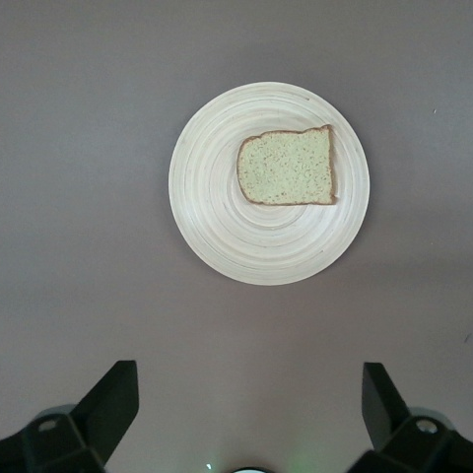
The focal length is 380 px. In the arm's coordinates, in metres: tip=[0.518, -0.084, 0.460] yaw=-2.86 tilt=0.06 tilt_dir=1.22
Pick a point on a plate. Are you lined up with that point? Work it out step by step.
Plate: pixel (263, 245)
Spot straight below the gripper: (278, 240)
Gap right in the image ≈ -0.024 m
Gap up in the image ≈ -0.009 m
Image right, in the arm's axes = (cos(yaw), sin(yaw)) = (cos(-2.86), sin(-2.86)) = (-0.961, -0.278)
Image up, in the arm's axes = (-sin(yaw), cos(yaw)) = (0.278, -0.961)
Move = gap right × image right + gap up × image up = -0.024 × (-0.961, -0.278) + (-0.009) × (0.278, -0.961) = (0.021, 0.015) m
Target = tip + move = (0.518, -0.084) + (0.021, 0.015) = (0.539, -0.069) m
Length of the move = √(0.021² + 0.015²) = 0.026 m
Lined up (within 0.02 m)? 0.026 ≥ 0.02, so no
